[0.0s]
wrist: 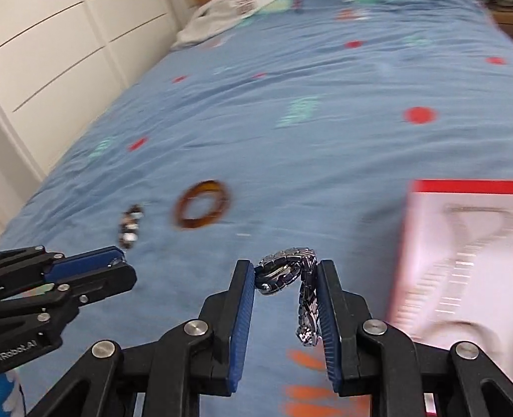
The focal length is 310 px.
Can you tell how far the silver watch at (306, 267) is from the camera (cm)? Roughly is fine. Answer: 12
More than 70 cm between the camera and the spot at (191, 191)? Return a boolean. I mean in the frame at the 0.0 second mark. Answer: false
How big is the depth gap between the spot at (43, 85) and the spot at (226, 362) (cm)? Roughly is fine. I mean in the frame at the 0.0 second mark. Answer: 102
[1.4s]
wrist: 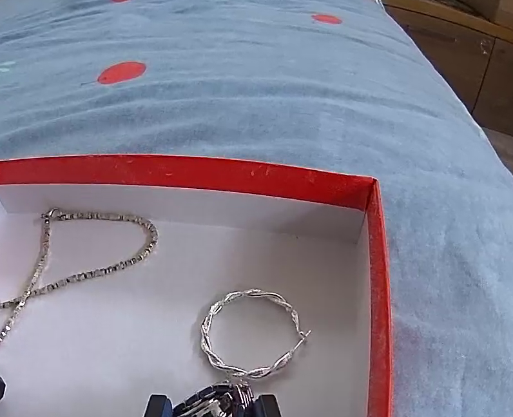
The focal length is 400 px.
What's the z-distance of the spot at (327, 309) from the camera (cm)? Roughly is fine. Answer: 15
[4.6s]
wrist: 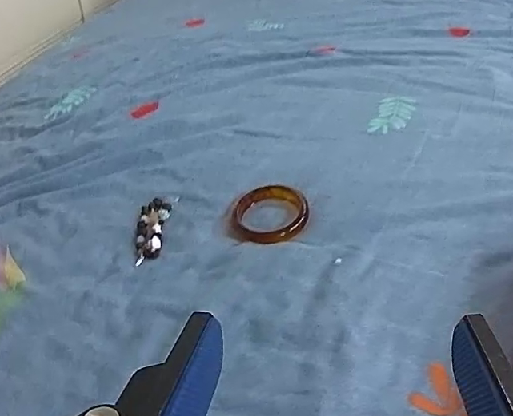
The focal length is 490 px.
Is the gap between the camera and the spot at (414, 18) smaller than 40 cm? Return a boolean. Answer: false
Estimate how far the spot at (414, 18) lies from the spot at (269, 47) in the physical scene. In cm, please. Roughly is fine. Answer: 30
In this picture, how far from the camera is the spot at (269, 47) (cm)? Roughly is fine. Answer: 83
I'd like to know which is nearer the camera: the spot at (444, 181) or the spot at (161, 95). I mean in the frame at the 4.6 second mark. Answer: spot at (444, 181)
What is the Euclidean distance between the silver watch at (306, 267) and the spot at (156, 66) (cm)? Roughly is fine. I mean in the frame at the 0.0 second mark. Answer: 143
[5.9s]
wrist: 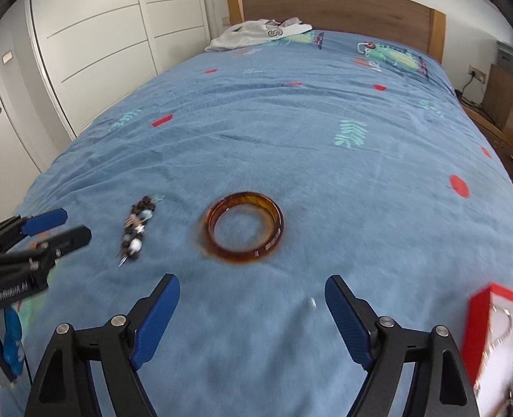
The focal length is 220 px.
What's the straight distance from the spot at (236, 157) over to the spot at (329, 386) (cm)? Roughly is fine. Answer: 27
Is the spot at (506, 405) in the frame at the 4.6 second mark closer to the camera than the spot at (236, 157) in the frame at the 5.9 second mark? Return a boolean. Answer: true
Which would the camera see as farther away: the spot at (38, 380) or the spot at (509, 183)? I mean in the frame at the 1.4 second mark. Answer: spot at (509, 183)
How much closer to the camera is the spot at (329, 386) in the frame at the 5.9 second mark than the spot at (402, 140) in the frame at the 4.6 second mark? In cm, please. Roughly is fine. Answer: 46
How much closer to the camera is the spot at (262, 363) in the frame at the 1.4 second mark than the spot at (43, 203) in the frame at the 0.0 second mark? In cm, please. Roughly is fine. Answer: 54
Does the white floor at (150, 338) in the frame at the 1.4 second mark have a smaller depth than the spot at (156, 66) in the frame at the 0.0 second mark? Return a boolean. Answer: true
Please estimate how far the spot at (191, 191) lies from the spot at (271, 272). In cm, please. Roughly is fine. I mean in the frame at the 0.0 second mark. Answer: 33
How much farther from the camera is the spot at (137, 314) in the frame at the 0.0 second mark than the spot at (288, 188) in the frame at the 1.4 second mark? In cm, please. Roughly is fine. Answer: 15
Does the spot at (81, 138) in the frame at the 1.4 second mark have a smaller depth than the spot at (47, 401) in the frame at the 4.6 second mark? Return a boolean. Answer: true
